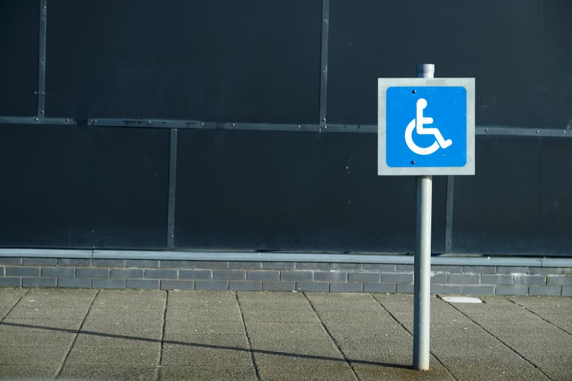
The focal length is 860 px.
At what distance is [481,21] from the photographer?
8.61 m

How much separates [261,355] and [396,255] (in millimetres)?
2811

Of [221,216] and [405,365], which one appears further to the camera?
[221,216]

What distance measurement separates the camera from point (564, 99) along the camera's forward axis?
8.70m

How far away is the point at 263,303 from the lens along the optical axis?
8102 millimetres

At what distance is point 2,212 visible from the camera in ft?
27.4

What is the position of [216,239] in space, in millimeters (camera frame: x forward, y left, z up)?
(8539, 688, -481)

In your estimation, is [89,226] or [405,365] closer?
[405,365]

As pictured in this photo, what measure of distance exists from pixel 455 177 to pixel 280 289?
6.83 ft

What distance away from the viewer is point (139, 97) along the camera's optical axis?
845cm

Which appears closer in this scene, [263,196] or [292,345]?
[292,345]

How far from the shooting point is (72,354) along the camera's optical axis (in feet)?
19.9

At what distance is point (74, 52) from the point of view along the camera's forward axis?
838 cm

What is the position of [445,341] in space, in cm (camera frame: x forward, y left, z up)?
(680, -126, -120)

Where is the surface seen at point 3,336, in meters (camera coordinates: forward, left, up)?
(6.51, 2.13, -1.10)

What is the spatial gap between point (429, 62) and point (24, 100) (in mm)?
3977

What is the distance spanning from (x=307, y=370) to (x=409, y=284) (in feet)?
10.0

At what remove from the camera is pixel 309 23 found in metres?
8.51

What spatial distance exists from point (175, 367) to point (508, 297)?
4187 millimetres

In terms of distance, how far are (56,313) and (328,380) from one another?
284 centimetres

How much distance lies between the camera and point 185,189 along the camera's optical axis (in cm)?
851
